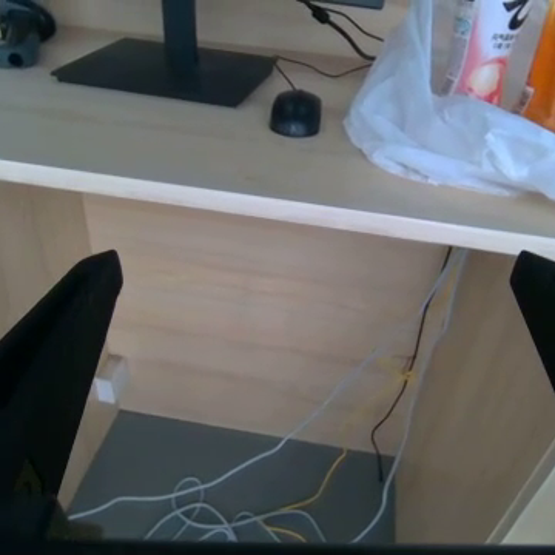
Question: If the translucent white plastic shopping bag @ column 443, row 139 were dragged vertically to the bottom of the photo, would the bottom-left quarter contain it?
[A] no
[B] yes
Answer: [A] no

Question: To make the centring error on the translucent white plastic shopping bag @ column 443, row 139 worse, should the camera be rotated right or left?
[A] left
[B] right
Answer: [A] left

